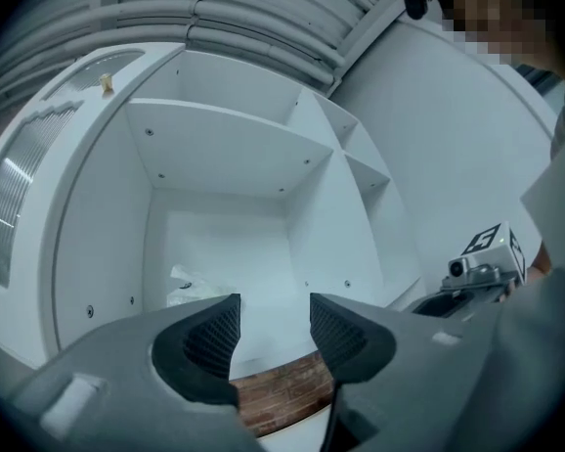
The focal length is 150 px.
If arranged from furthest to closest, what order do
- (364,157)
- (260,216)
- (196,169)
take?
(364,157)
(260,216)
(196,169)

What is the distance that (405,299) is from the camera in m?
0.377

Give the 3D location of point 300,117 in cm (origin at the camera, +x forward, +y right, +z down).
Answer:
(41.1, 5.9, -34.9)

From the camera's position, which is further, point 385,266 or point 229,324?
point 385,266

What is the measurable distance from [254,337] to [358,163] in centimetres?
51.2

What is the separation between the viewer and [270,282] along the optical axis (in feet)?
1.250

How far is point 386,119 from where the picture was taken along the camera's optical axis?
0.676m

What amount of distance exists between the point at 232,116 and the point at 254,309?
40.8cm

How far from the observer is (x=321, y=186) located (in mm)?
332

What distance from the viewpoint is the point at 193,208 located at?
1.130 ft

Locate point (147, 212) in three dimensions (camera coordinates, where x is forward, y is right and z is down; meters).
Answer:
(0.278, -0.324, -0.031)

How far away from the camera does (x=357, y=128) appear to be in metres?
0.534

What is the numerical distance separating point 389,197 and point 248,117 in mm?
484

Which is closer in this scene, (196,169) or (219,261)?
(196,169)

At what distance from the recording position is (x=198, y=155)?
252 millimetres

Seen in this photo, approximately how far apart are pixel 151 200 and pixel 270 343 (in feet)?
1.568

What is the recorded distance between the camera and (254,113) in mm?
452

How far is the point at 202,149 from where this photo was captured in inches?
9.47

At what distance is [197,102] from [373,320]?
64.2cm

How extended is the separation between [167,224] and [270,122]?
32.1cm

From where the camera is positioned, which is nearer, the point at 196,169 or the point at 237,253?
the point at 196,169

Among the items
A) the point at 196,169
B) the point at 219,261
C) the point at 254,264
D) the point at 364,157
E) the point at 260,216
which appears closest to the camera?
the point at 196,169

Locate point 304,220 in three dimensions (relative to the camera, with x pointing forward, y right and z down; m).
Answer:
(0.386, 0.058, -0.014)
